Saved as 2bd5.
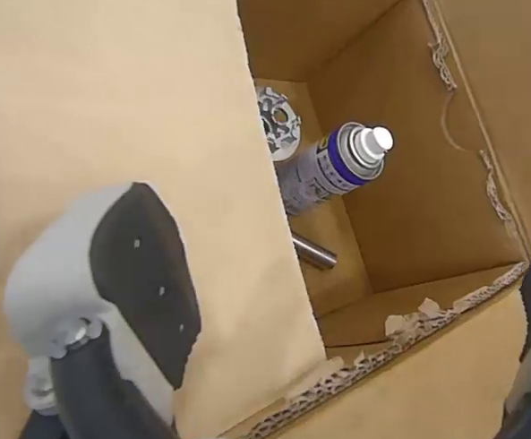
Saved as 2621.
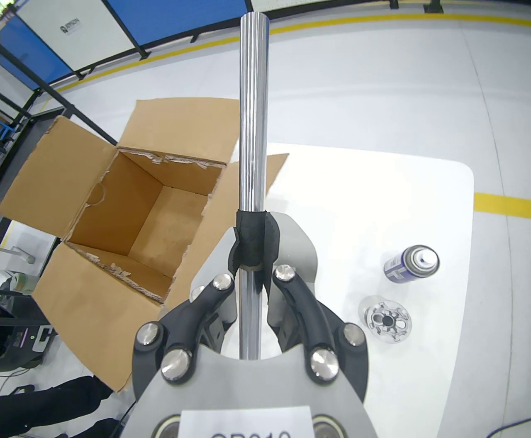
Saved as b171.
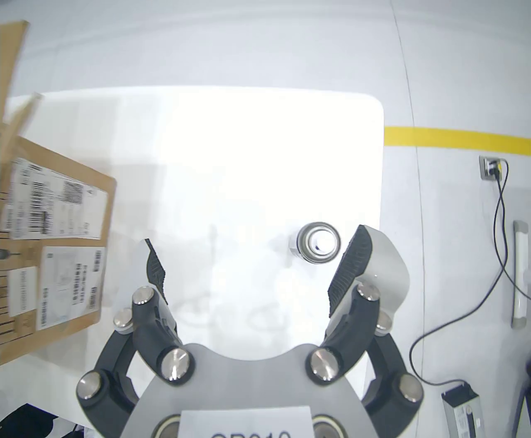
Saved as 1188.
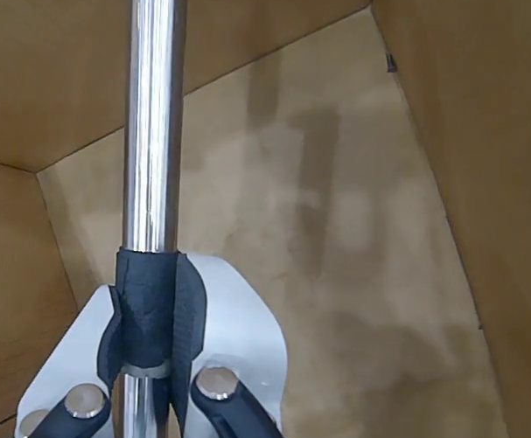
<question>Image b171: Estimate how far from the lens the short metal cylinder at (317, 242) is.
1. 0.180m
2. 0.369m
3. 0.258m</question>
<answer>1</answer>
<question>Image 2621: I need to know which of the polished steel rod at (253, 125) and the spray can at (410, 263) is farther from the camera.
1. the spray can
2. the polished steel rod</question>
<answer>1</answer>
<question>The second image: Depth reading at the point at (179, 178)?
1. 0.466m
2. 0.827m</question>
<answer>1</answer>
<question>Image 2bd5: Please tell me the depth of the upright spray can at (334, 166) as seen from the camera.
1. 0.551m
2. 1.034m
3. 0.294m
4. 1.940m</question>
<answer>3</answer>
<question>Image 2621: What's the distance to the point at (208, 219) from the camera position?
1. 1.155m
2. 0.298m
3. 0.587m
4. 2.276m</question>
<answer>2</answer>
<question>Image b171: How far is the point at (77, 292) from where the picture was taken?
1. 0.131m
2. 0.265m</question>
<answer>2</answer>
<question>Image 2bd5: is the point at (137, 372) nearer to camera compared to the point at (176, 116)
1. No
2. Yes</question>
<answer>2</answer>
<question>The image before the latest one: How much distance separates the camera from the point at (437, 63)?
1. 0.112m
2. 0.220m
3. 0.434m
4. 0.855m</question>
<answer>4</answer>
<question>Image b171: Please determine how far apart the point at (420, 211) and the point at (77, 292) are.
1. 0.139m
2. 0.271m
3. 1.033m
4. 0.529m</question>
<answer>3</answer>
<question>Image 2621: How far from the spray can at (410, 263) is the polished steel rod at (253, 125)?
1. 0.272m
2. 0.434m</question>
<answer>1</answer>
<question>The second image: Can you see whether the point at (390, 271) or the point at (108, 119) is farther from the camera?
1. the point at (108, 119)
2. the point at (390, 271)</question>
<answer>1</answer>
